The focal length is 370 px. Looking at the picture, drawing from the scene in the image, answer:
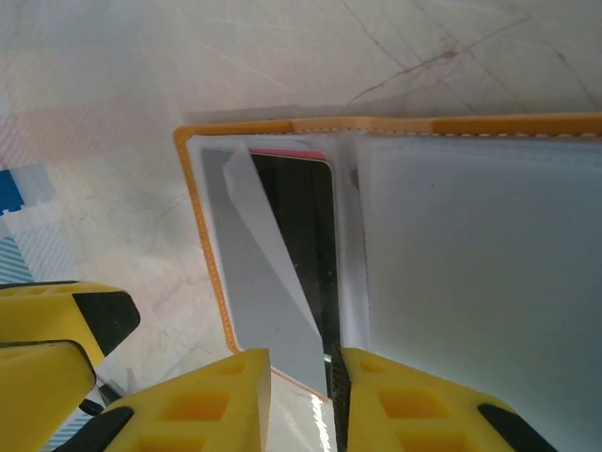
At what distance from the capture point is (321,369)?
0.415 ft

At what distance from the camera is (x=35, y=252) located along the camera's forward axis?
460 mm

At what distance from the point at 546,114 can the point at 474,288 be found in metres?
0.037

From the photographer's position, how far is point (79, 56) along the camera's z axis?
18.1 centimetres

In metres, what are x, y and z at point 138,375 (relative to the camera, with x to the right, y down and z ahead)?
(-0.149, 0.139, 0.346)

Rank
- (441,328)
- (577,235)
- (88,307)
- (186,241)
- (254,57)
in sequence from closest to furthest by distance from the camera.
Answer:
1. (577,235)
2. (441,328)
3. (254,57)
4. (88,307)
5. (186,241)

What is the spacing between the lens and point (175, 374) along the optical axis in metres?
0.270

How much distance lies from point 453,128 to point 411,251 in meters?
0.028

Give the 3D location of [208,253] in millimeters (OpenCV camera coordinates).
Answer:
(-40, 12, 167)

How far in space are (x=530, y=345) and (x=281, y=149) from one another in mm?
74

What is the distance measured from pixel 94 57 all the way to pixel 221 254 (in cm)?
11.5

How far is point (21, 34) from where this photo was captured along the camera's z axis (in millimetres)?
219

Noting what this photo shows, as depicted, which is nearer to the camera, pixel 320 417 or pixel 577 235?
pixel 577 235

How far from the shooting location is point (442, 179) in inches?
2.95

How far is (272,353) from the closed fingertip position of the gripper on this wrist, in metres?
0.054

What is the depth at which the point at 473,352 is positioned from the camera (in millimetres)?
85

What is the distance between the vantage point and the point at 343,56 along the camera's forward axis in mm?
89

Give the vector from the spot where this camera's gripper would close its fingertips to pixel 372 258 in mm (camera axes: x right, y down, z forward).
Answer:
(18, -27, 1)

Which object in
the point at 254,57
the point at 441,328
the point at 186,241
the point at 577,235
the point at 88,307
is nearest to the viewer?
the point at 577,235

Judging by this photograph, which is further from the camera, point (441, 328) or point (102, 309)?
point (102, 309)

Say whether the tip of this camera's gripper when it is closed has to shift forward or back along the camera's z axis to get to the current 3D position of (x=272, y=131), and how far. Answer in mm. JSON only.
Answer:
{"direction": "forward", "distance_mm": 21}

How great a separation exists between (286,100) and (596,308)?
0.283 feet

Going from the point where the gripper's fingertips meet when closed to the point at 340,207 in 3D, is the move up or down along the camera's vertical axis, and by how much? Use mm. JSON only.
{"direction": "up", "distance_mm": 40}

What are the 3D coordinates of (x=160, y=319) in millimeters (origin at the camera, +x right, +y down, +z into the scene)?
(-91, 62, 247)

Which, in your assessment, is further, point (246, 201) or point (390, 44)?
point (246, 201)

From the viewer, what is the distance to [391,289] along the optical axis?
0.306 feet

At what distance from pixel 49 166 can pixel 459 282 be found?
30.9 centimetres
